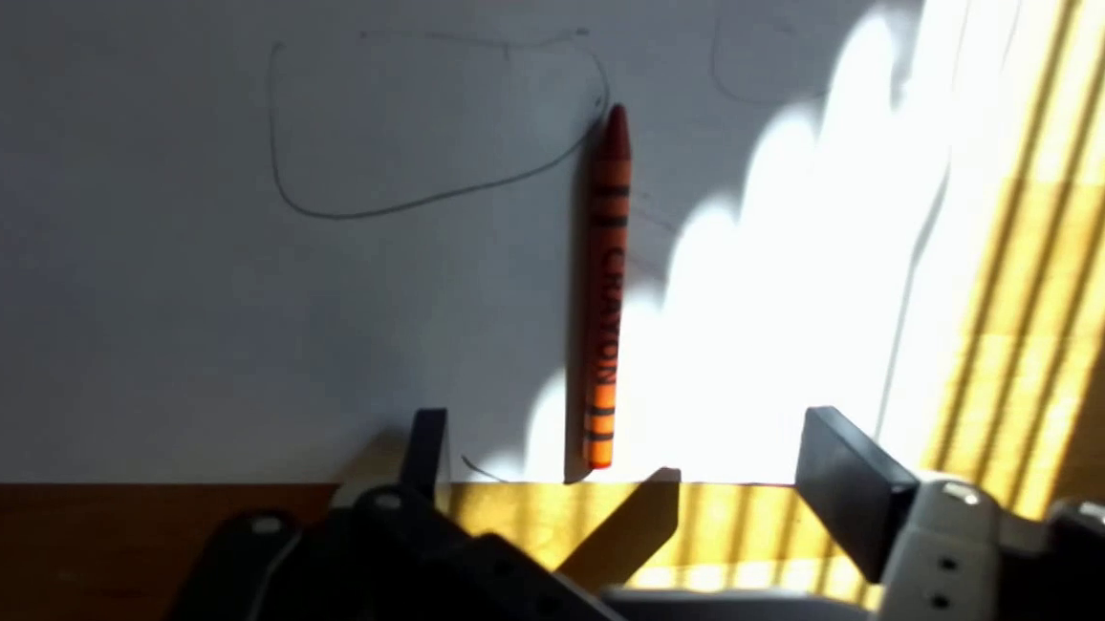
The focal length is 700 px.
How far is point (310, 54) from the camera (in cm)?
13.6
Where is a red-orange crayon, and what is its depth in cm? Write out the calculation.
Pixel: (609, 277)
Endpoints: (592, 468), (616, 105)
Apparent size = √((616 − 592)² + (468 − 105)²) = 364 px
True size ≈ 8.3 cm
Depth = focal length × true size / apparent size = 700 × 8.3 / 364 = 16.0 cm
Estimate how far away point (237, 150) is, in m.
0.14
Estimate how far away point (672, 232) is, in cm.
16.1
